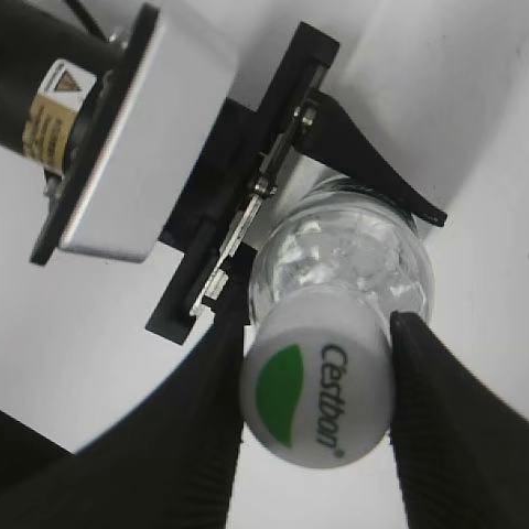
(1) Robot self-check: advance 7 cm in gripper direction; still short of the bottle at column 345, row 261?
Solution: no
